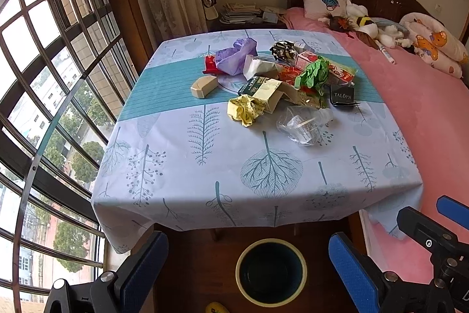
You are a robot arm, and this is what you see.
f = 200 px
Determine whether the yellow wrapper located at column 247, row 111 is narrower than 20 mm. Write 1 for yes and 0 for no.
0

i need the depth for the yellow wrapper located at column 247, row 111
365 mm

